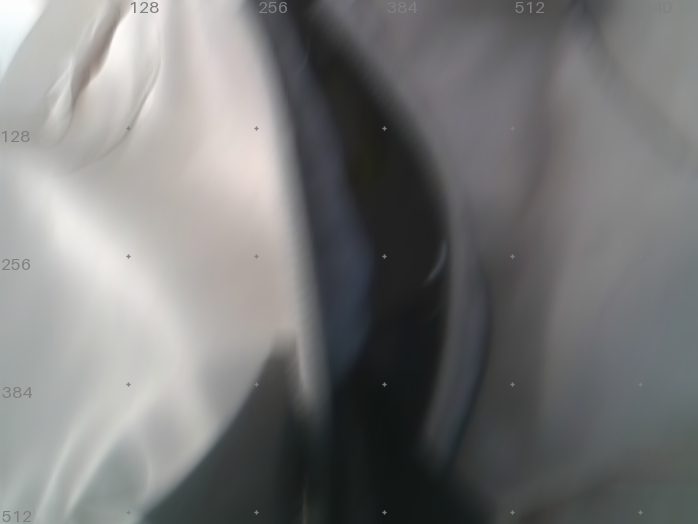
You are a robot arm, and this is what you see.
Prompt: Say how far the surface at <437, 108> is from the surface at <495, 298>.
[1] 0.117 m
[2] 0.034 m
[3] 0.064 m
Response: [2] 0.034 m

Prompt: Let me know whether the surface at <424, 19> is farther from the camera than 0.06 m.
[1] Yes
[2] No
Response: [1] Yes

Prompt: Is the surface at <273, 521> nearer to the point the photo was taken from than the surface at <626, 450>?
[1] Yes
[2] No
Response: [1] Yes

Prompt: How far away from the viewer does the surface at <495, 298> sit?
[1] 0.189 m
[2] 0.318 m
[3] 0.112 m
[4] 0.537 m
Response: [3] 0.112 m

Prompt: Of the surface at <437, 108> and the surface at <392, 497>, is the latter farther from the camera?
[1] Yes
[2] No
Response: [2] No

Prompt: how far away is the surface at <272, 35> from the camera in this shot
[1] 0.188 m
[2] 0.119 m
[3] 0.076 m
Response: [2] 0.119 m

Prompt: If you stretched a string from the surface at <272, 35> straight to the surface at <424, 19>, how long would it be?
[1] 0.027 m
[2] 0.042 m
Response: [1] 0.027 m

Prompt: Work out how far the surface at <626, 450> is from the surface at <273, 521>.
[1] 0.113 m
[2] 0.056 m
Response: [2] 0.056 m

